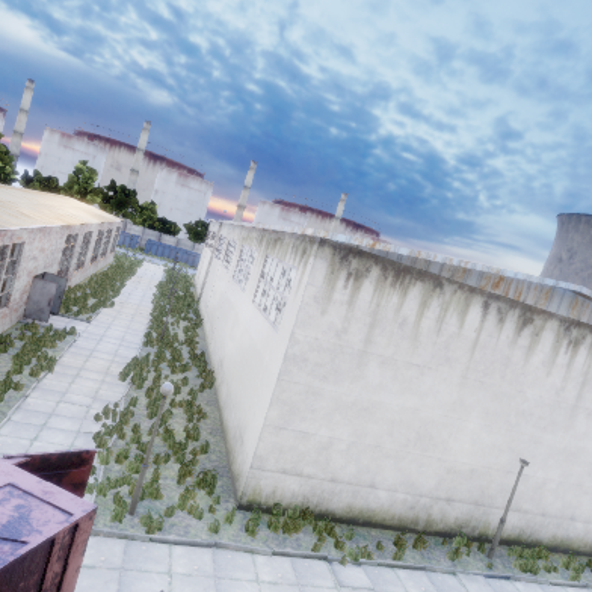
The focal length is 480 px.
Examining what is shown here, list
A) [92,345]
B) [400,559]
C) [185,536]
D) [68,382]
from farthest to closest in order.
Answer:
1. [92,345]
2. [68,382]
3. [400,559]
4. [185,536]

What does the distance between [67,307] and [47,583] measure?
24.8 metres

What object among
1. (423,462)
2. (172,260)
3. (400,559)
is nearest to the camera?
(400,559)

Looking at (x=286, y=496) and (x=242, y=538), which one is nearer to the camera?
(x=242, y=538)

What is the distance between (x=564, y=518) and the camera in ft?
54.1

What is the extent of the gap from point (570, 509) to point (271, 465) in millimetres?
11046

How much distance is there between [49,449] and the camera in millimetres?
14019

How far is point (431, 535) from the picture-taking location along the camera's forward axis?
1529 centimetres

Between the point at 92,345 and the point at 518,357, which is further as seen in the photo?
the point at 92,345

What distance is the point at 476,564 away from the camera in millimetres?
14390

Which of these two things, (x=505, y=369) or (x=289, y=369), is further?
(x=505, y=369)

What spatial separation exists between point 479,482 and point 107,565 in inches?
441

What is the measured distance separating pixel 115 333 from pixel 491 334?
21.1m

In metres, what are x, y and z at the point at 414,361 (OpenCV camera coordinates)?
(3.56, 1.98, 14.18)

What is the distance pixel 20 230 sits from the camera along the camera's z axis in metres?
21.1

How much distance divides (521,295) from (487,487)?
6.39m

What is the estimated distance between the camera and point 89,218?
3975cm

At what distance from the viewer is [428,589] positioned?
40.9ft

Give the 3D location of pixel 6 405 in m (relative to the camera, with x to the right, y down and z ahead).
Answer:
(-9.23, 3.55, 15.87)

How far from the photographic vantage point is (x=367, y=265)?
43.9ft

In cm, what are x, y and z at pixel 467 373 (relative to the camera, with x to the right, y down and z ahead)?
(532, 243, 1466)

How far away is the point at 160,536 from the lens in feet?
37.3

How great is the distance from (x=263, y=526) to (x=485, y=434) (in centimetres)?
747
